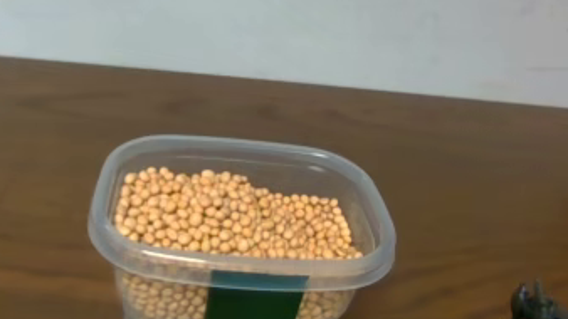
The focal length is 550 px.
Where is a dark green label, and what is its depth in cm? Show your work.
Position in the image: (251, 314)
Opposite edges: (207, 302), (295, 316)
Span in the image = √((295 − 207)² + (316 − 302)²) = 89 px
True span ≈ 4.5 cm
Depth = focal length × true span / span in the image = 550 × 4.5 / 89 = 27.8 cm
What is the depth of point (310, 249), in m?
0.300
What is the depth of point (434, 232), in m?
0.406
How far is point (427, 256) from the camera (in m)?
0.381
